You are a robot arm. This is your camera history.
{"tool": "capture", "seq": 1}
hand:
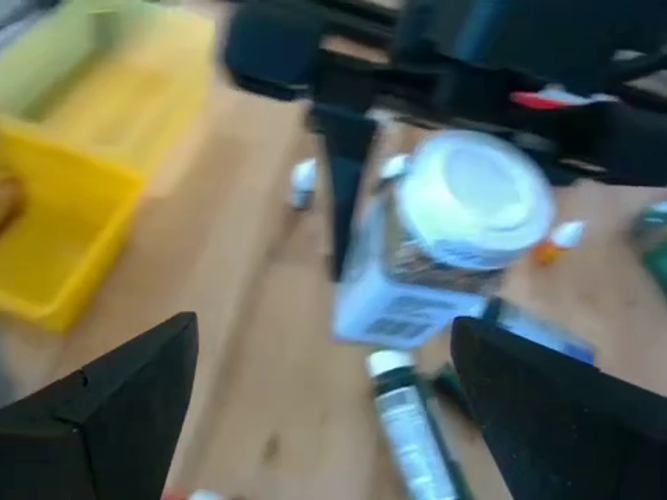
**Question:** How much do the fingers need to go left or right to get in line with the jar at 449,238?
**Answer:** Right by 3.6 centimeters.

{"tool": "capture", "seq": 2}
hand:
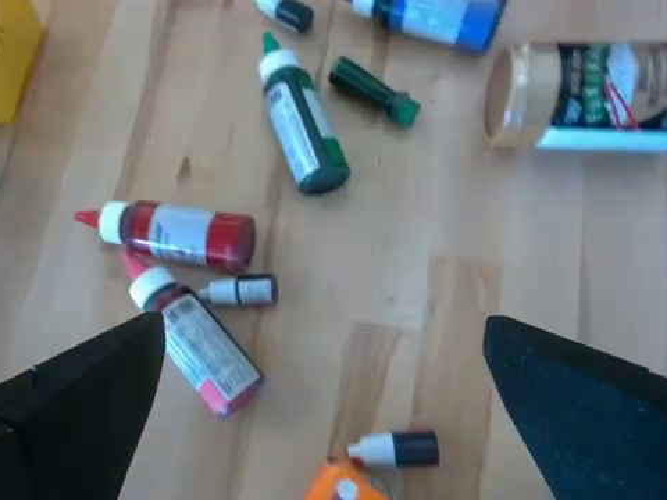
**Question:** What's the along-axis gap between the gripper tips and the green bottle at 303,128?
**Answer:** ~18.4 centimeters.

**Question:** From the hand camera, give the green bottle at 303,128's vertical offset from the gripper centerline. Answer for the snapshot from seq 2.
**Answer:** Up by 3.4 centimeters.

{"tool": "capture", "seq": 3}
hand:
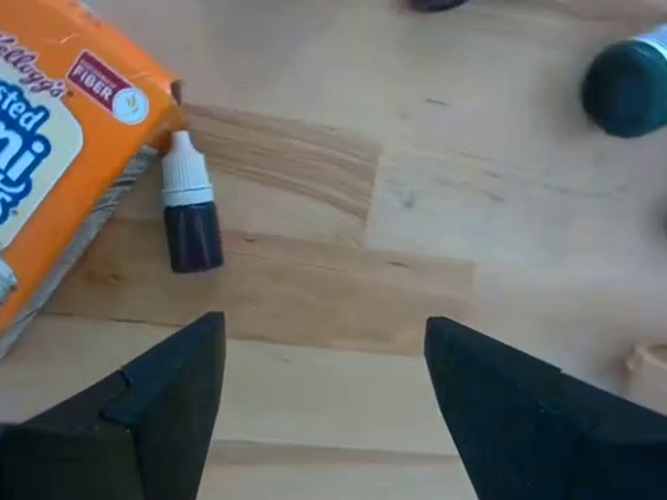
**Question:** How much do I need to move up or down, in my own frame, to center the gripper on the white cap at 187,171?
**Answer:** Up by 3.0 centimeters.

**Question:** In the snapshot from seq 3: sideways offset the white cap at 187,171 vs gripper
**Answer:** Left by 4.3 centimeters.

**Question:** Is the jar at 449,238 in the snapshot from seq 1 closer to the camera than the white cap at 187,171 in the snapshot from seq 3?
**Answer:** Yep.

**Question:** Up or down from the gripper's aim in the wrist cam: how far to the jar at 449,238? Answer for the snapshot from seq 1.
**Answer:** Up by 1.6 centimeters.

